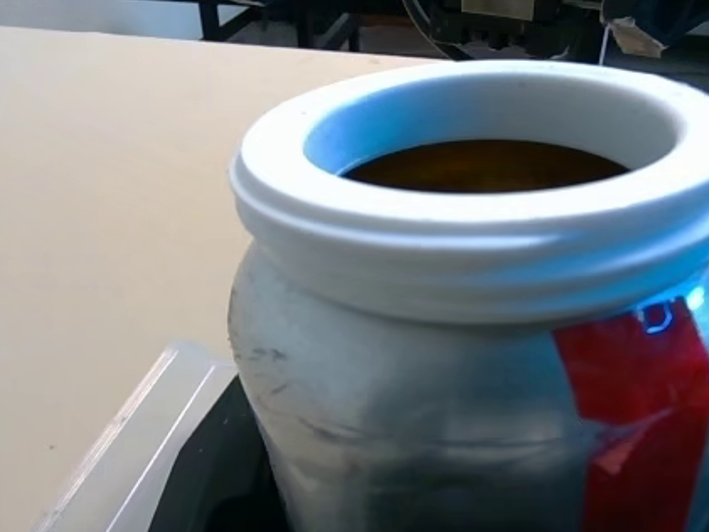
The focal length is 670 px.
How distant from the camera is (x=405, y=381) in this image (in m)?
0.06

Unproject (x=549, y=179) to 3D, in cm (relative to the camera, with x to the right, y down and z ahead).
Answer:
(2.8, -1.2, 9.1)

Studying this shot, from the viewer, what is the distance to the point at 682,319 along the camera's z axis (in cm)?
6.2

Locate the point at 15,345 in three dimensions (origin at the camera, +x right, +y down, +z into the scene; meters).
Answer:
(-0.143, 0.034, 0.295)

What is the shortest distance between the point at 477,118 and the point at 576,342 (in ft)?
0.14

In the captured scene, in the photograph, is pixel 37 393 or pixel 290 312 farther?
pixel 37 393

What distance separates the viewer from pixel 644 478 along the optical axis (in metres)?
0.06

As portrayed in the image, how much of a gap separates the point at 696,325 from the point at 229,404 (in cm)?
6.3

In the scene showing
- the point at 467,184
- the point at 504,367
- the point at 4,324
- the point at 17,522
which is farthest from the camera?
the point at 4,324

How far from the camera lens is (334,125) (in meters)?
0.08

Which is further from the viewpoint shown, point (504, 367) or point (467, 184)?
point (467, 184)

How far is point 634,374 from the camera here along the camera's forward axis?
0.06 m

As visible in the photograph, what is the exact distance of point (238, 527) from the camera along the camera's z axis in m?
0.08

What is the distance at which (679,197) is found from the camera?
56 millimetres

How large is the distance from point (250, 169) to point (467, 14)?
0.450 feet

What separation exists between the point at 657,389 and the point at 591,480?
11mm

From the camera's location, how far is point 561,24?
0.564 feet

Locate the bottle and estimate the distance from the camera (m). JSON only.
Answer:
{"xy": [492, 356], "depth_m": 0.060}
